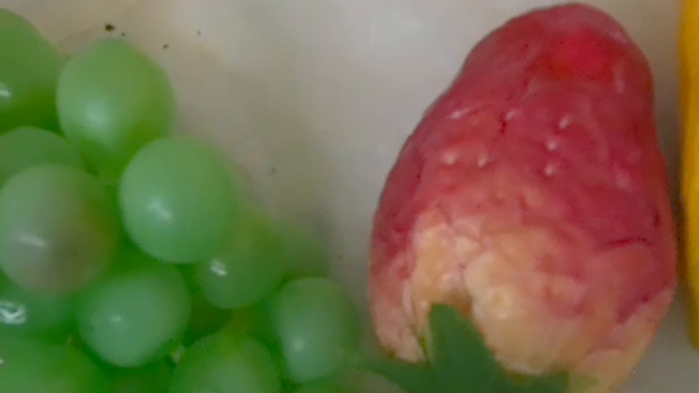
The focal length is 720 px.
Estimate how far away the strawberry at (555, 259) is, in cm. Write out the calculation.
Physical size ≈ 5.1 cm
Edge pixels: (369, 288), (675, 241)
Size in the image = √((675 - 369)² + (288 - 241)²) = 310 px
Depth = focal length × physical size / size in the image = 720 × 5.1 / 310 = 11.8 cm
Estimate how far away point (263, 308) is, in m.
0.129
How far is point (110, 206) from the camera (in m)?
0.114
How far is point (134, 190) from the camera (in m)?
0.111
